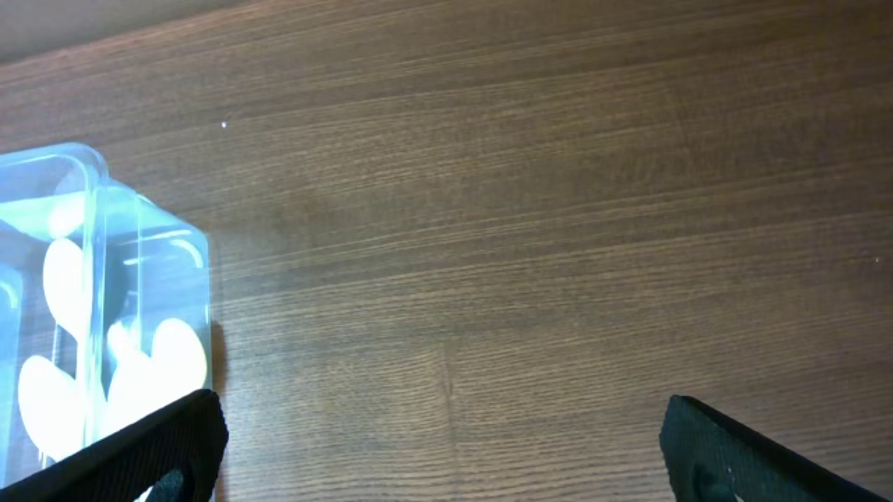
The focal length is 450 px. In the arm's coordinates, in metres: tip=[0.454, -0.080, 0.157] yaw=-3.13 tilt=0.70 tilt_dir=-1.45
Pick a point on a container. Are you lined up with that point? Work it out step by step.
Container: at (103, 258)
Where the gripper would land if it went straight down: (470, 388)
Offset right in the image ≈ -0.212 m
Offset up in the image ≈ 0.072 m
Image right, in the arm's axes = (cos(yaw), sin(yaw)) = (cos(-3.13), sin(-3.13)) = (-1.000, -0.012)
Image up, in the arm's axes = (-sin(yaw), cos(yaw)) = (0.012, -1.000)
Move = offset right × image right + offset up × image up = -0.212 × (-1.000, -0.012) + 0.072 × (0.012, -1.000) = (0.213, -0.069) m
Goal = tip + move = (0.454, -0.080) + (0.213, -0.069) = (0.667, -0.149) m
Length of the move = √(0.213² + (-0.069)²) = 0.224 m
Lined up (within 0.02 m)? 0.224 ≥ 0.02, so no
